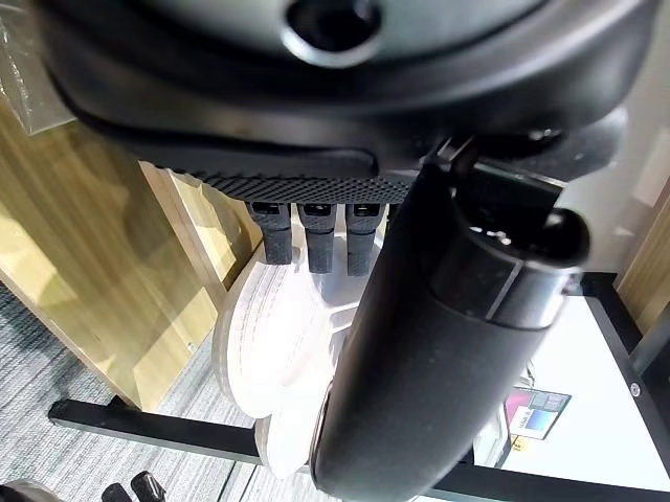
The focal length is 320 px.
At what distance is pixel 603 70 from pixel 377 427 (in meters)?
0.07

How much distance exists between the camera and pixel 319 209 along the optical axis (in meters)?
0.14

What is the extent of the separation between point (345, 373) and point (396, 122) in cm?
5.3

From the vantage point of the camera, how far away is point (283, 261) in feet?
0.54

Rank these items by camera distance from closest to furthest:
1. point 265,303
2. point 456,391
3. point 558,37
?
1. point 558,37
2. point 456,391
3. point 265,303

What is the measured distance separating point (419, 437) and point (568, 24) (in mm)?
74

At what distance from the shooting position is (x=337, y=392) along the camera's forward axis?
77 mm

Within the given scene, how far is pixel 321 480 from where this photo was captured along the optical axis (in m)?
0.09

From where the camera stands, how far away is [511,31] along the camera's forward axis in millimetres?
38

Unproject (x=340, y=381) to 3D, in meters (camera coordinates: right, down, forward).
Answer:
(-0.002, 0.028, 0.075)

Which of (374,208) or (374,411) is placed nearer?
(374,411)

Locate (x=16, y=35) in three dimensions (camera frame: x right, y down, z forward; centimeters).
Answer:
(-19.0, -13.0, 17.3)

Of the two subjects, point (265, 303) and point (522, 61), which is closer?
point (522, 61)

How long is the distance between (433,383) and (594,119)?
0.05 m

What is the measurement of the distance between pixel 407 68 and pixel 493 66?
0.01 metres

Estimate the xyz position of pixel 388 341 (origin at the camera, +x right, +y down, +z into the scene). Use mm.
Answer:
(7, 15, 61)

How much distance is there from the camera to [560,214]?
56 mm

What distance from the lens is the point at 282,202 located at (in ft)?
0.32

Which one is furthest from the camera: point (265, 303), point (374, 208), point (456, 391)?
point (265, 303)

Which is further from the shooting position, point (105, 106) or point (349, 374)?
point (349, 374)

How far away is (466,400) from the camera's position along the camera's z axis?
0.202 ft

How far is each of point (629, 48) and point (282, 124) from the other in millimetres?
49

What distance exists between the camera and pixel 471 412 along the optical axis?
6.4 cm
